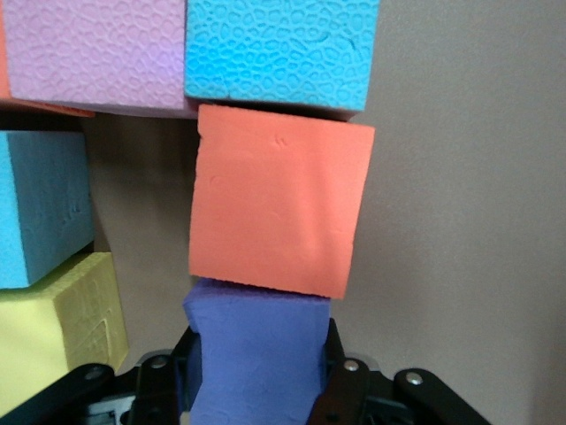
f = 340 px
* **the yellow block distance from viewpoint:** 136 mm
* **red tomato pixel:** no red tomato in view
* **3D dist the orange block located at (279, 208) to the spot at (363, 230):** 74 mm
* **the spot at (334, 130) camera range:** 110 mm
* **real distance the spot at (255, 294) to the spot at (69, 358):** 83 mm
* **the purple block located at (256, 354) distance from lens:** 136 mm
